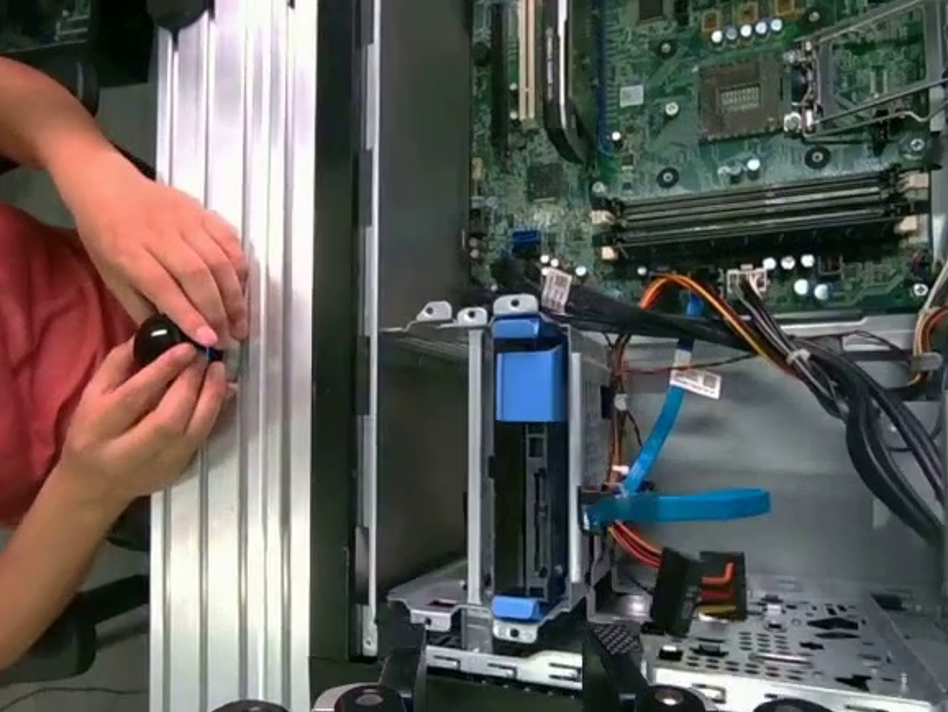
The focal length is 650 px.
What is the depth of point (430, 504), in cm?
35.0
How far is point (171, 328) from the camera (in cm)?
46.0
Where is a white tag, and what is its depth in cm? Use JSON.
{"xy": [696, 381], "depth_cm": 31.5}
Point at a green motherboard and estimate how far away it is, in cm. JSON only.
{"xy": [758, 146], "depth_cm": 34.9}
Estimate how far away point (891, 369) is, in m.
0.333
